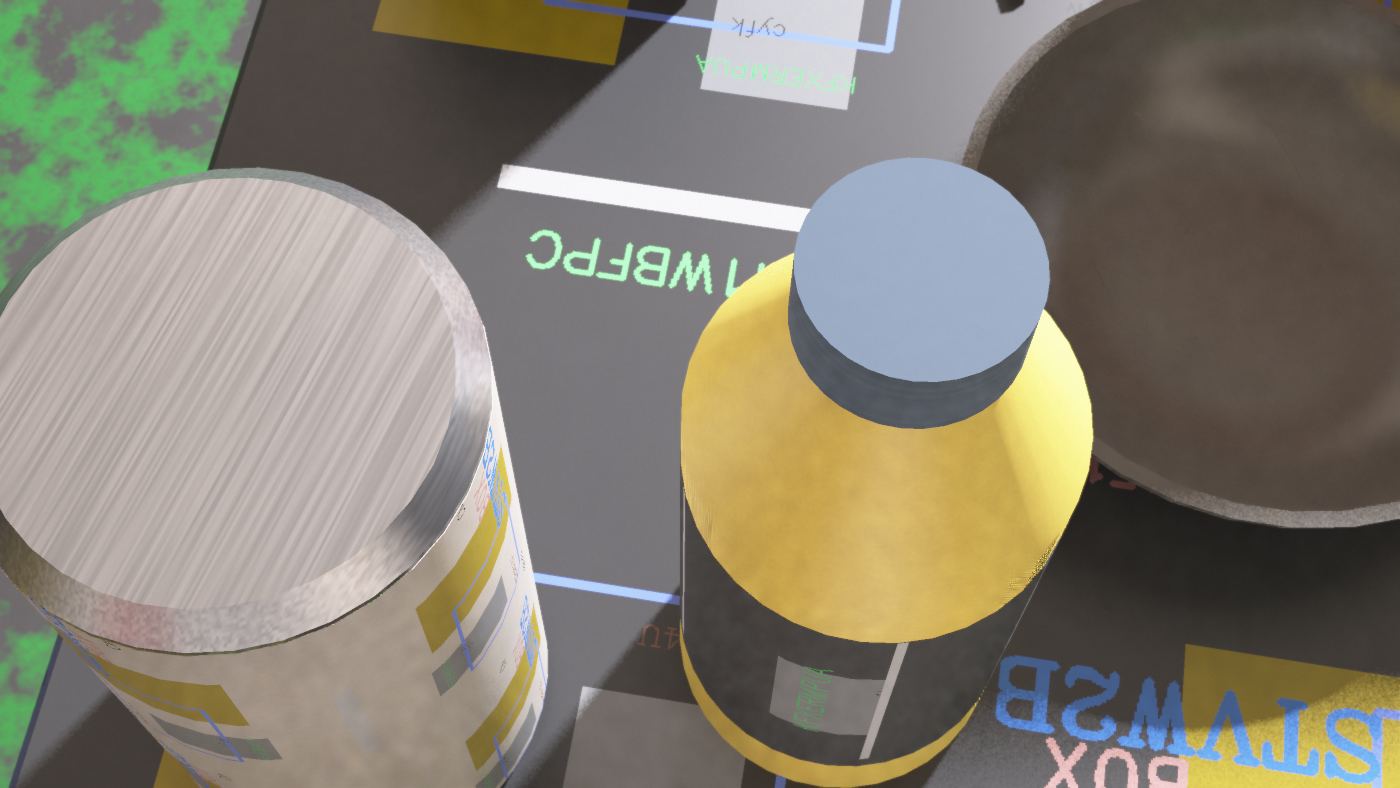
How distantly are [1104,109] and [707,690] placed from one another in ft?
0.47

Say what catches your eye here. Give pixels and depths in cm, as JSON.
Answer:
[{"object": "bowl", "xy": [1222, 244], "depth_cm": 38.0}]

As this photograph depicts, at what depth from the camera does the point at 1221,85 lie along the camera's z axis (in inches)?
15.25

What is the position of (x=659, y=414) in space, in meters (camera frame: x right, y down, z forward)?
(-0.008, 0.004, 0.367)

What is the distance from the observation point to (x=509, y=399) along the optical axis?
368mm

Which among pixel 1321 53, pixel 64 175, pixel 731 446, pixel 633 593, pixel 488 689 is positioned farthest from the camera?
pixel 64 175

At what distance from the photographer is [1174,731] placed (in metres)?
0.34

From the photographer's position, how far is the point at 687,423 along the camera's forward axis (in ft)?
0.85

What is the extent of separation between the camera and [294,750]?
0.26m

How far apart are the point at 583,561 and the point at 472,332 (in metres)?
0.12

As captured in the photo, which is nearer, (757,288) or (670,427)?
(757,288)

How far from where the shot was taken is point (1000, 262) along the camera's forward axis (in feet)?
0.74

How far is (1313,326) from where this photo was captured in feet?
1.22

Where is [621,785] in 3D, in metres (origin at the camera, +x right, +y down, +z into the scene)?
(-0.014, 0.068, 0.336)

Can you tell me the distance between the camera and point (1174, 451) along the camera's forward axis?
356mm

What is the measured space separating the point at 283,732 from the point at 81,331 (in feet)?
0.20

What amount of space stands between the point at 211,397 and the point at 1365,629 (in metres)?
0.22

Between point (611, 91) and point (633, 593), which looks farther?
point (611, 91)
